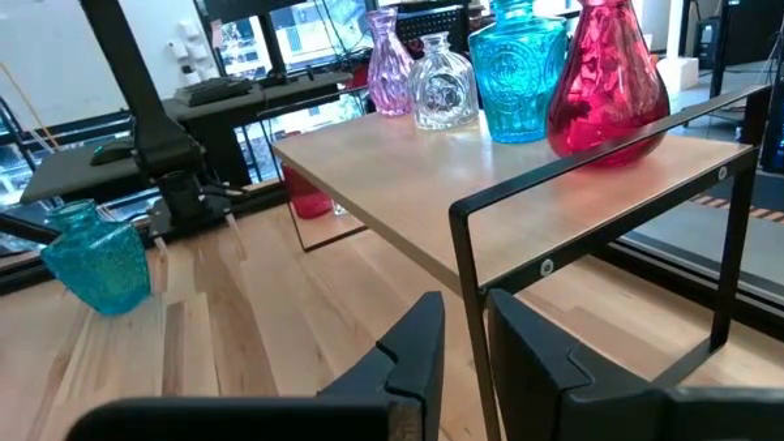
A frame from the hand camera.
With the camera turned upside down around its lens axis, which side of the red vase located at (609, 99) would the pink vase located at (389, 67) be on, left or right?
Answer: right
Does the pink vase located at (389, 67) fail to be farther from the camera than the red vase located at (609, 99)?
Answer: no
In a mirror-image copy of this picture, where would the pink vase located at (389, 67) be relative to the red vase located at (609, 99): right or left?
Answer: right
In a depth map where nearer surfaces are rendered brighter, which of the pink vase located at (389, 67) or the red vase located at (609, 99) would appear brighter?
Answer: the red vase
